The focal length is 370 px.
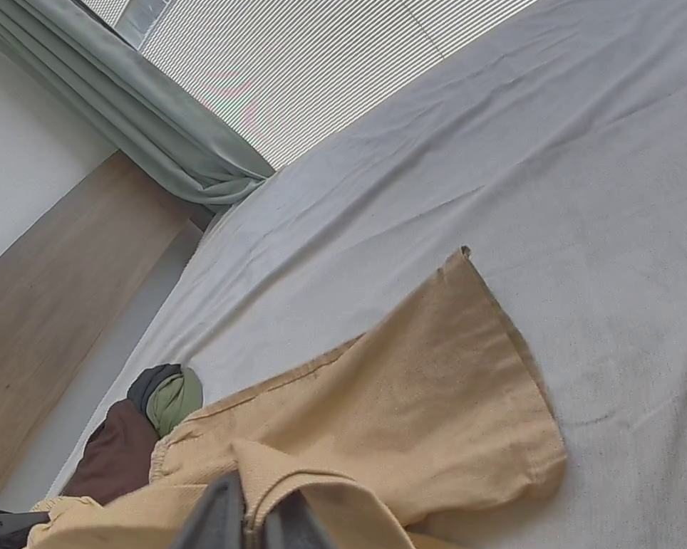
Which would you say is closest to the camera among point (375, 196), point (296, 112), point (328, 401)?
point (328, 401)

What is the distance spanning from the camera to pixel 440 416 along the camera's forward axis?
0.850 feet

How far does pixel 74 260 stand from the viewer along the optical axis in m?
0.933

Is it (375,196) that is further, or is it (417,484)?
(375,196)

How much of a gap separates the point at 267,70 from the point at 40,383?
1181 millimetres

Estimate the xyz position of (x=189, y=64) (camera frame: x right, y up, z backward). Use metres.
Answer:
(-0.497, 0.735, -1.092)

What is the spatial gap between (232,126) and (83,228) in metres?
0.646

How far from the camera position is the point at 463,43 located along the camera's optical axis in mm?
1001

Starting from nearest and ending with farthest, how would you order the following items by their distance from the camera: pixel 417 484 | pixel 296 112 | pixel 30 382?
pixel 417 484 < pixel 30 382 < pixel 296 112

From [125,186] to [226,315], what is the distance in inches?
33.96

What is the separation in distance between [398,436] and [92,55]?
1407 mm

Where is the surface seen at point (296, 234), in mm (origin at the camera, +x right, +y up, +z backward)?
(-92, 79, -729)

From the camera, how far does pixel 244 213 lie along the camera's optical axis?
3.838 ft

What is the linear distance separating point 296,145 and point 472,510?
4.180ft

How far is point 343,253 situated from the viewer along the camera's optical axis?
0.556 metres

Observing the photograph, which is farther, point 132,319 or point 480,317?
point 132,319

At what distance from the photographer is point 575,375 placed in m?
0.234

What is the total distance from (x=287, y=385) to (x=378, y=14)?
106.6 cm

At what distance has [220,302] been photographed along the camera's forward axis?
75.1 centimetres

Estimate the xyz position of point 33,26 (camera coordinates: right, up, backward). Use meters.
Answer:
(-1.026, 0.909, -0.846)

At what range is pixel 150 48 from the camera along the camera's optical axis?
1046 millimetres

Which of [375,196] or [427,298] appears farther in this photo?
[375,196]

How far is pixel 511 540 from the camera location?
0.613 feet
